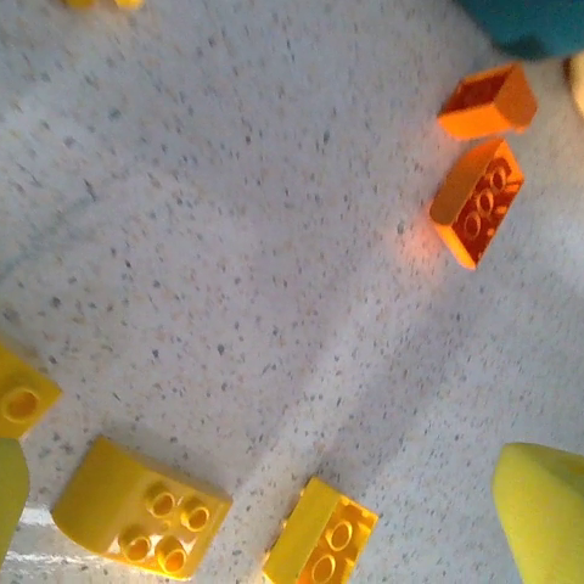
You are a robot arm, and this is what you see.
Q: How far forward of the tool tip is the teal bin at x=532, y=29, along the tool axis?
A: 20.8 centimetres
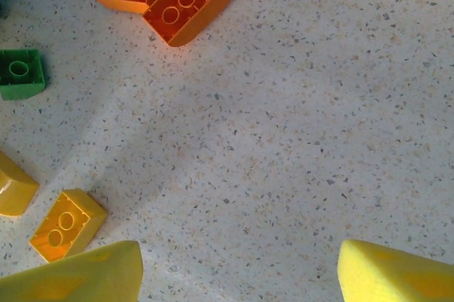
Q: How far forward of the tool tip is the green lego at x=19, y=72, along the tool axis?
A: 17.8 centimetres
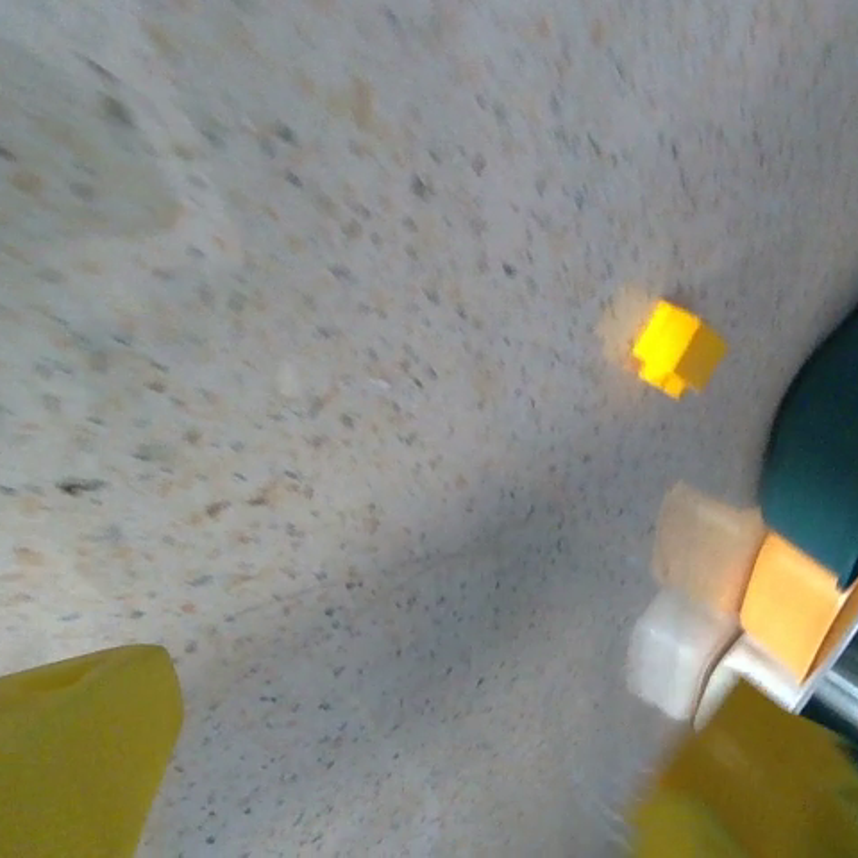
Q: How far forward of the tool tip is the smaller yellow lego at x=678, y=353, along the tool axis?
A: 13.7 centimetres
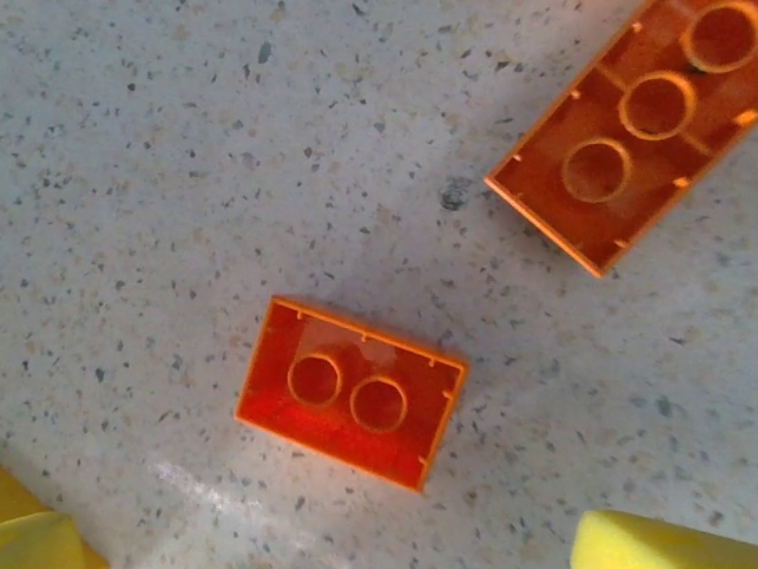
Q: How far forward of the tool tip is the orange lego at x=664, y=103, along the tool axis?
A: 4.7 centimetres
